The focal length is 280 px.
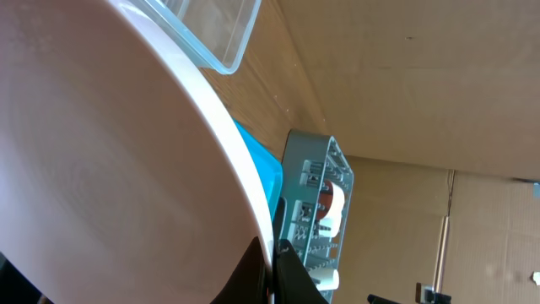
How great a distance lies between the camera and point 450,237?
98.8 centimetres

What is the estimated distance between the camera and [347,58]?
2.109ft

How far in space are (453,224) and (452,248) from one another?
0.087 m

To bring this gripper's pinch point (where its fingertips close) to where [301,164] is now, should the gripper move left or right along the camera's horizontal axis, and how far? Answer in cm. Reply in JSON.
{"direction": "right", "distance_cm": 7.1}

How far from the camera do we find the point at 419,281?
0.993 metres

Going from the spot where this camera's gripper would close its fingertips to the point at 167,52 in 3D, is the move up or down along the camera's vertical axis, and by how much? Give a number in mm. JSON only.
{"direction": "up", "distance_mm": 58}

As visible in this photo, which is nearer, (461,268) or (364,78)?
(364,78)

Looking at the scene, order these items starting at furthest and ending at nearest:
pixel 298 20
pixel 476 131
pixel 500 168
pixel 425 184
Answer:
1. pixel 425 184
2. pixel 500 168
3. pixel 476 131
4. pixel 298 20

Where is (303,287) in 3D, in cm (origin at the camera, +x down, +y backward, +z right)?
(3.0, -6.0, 0.7)

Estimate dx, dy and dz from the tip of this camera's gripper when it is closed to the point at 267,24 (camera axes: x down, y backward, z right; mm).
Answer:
(-267, -400, -7)

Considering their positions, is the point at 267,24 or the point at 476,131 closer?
the point at 267,24

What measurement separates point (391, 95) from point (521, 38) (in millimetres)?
281

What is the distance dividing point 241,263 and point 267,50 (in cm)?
49.2

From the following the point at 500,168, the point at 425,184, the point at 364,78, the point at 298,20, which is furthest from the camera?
the point at 425,184

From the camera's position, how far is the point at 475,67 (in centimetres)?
55.8

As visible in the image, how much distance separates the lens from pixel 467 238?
0.966 meters

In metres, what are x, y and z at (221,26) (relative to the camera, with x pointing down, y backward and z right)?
(-0.170, -0.367, -0.067)

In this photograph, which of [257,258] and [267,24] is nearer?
[257,258]

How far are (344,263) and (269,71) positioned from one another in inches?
35.40

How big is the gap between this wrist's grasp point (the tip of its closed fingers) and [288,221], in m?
0.542

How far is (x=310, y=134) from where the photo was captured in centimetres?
64.9

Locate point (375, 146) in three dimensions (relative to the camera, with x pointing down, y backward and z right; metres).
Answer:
(-0.024, -1.034, 0.395)

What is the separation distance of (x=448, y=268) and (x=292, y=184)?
0.749 meters

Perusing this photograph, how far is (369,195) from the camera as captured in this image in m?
1.147

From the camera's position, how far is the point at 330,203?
2.396ft

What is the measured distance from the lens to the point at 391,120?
83.5 centimetres

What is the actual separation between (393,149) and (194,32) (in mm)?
891
